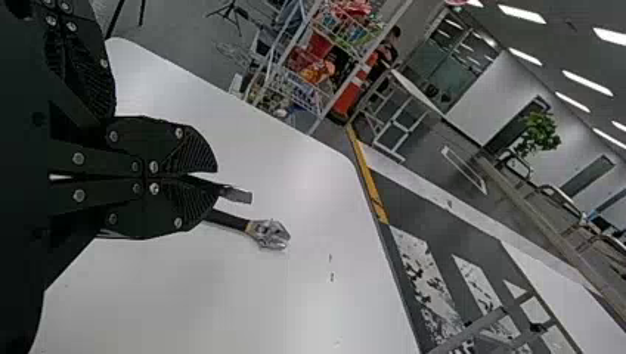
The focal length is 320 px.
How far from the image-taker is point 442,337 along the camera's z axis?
5.843 feet

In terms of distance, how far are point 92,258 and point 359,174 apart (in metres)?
2.593

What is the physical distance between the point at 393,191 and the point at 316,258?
262.4cm

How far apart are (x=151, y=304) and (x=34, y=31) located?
0.886 feet

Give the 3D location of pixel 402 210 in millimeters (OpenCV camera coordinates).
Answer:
(729, 300, 2776)

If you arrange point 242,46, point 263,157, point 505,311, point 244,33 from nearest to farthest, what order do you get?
point 263,157 < point 505,311 < point 242,46 < point 244,33

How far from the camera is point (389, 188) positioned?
3.001 metres

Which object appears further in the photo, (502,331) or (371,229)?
(502,331)

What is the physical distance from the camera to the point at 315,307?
1.335 ft

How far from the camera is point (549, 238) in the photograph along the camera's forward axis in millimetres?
5649

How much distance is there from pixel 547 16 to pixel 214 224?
611.6 cm

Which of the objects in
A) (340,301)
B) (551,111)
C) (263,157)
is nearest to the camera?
(340,301)

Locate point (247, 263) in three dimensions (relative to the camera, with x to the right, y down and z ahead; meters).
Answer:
(-0.087, 0.109, 0.396)

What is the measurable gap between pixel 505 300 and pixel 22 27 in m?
3.224

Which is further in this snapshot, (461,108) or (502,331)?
(461,108)

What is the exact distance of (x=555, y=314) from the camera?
0.906 meters

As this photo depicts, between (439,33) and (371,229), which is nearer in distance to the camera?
(371,229)

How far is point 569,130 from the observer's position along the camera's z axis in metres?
6.431

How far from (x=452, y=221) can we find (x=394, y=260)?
5.090 ft

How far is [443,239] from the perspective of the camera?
9.316ft

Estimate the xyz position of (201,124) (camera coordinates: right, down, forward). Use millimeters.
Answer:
(-206, -90, 565)

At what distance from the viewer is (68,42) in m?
0.188

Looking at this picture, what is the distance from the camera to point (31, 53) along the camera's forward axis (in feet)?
0.291
